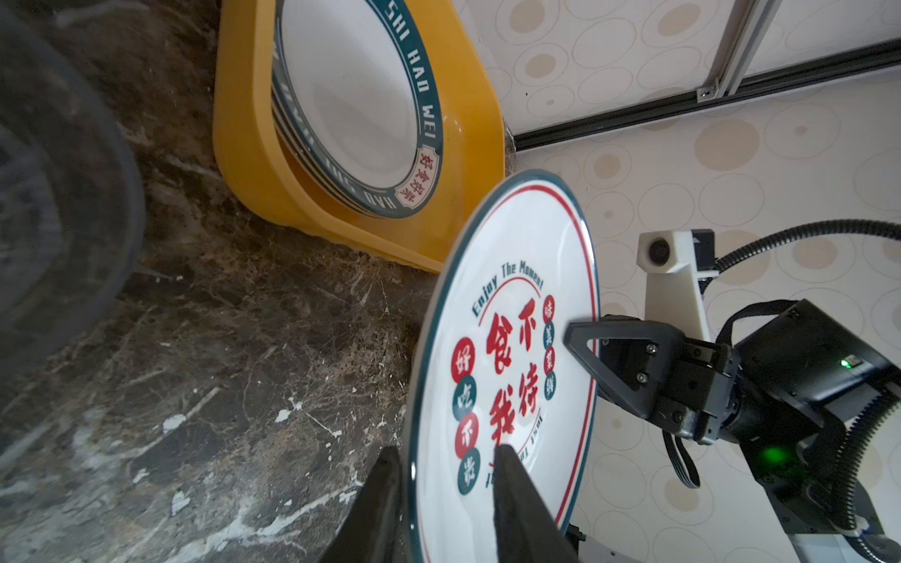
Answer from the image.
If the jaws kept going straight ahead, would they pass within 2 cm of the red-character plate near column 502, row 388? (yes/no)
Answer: no
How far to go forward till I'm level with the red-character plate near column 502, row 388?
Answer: Still 5.6 cm.
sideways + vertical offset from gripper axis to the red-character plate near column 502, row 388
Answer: Move the gripper 2.9 cm to the right and 2.7 cm down.
